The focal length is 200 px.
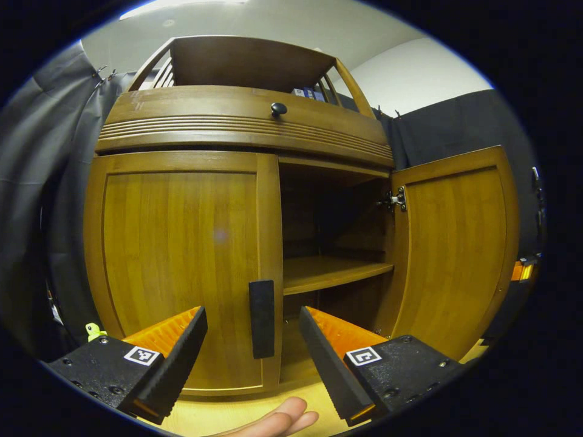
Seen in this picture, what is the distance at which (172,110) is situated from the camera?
8.07 inches

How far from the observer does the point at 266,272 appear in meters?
0.241

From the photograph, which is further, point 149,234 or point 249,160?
point 249,160

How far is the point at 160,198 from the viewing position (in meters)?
0.191

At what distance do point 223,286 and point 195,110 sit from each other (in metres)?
0.288

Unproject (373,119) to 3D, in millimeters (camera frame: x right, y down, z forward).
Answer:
(208, -263, 381)

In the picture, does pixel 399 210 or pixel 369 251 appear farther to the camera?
pixel 369 251

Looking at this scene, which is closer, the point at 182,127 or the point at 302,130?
the point at 182,127

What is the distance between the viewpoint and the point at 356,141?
0.333m

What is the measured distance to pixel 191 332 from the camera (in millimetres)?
93

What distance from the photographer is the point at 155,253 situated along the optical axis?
0.601 ft

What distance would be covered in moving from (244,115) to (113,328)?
40.6 cm

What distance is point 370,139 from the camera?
0.353m

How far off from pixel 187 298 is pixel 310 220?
0.505 m

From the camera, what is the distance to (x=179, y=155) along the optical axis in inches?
8.03

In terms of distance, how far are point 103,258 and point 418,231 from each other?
1.637 ft

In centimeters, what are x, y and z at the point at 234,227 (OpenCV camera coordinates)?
(-7.0, 1.3, 22.9)

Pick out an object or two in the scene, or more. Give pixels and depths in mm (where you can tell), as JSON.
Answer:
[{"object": "dark vertical handle", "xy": [262, 318], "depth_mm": 200}, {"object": "pale wood counter", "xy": [231, 415]}, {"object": "metal hinge", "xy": [396, 198], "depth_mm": 355}, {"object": "shoe cabinet", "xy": [207, 127], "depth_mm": 223}, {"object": "inner shelf", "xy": [331, 270], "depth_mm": 375}]
